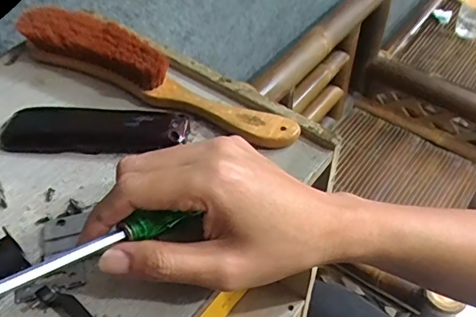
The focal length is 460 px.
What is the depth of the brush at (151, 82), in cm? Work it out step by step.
Edges: (18, 19), (301, 130)
Actual size across the view ≈ 24.9 cm
Size in the image = √((301 - 18)² + (130 - 19)²) = 304 px
Depth = focal length · actual size / size in the image = 460 · 24.9 / 304 = 37.7 cm
